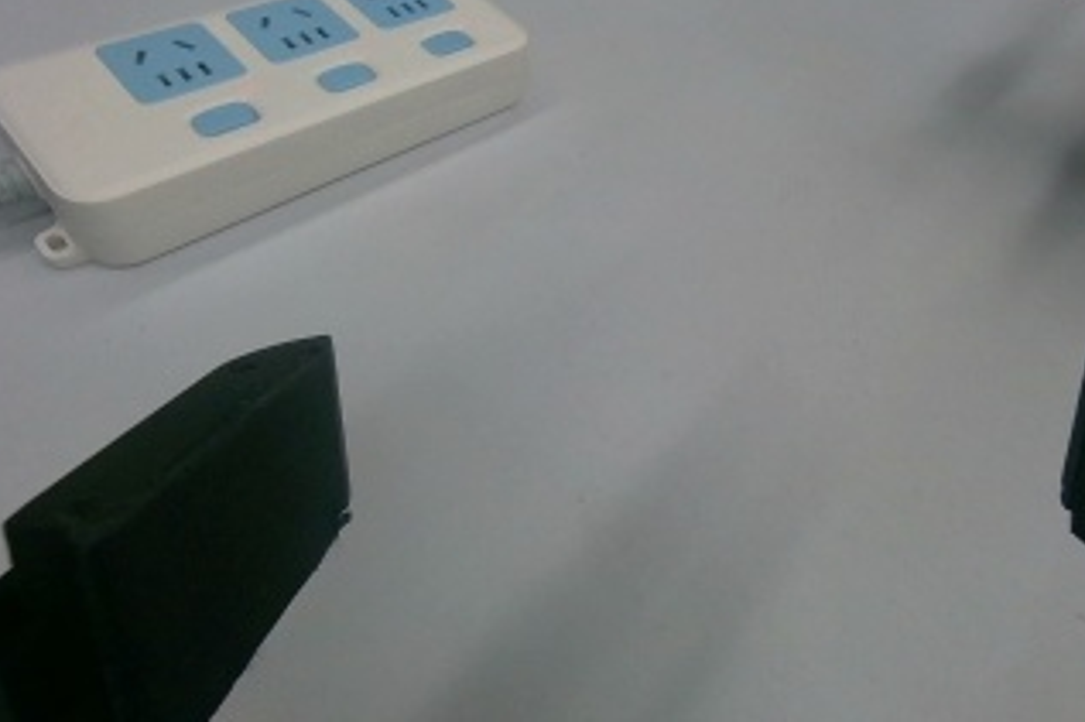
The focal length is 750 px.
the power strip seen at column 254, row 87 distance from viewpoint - 0.241m
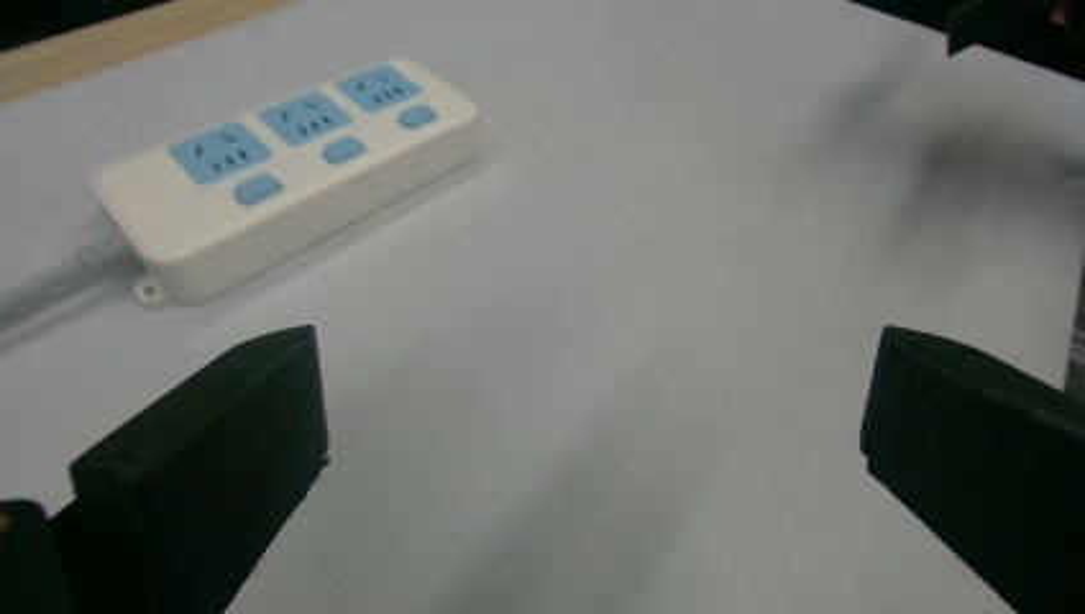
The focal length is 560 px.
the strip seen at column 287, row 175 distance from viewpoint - 0.244m
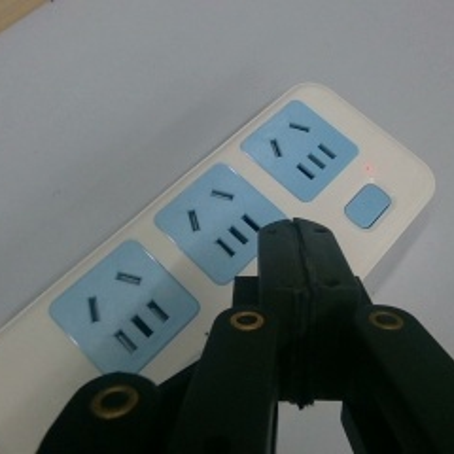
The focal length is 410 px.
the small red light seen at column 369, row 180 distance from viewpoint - 0.154m
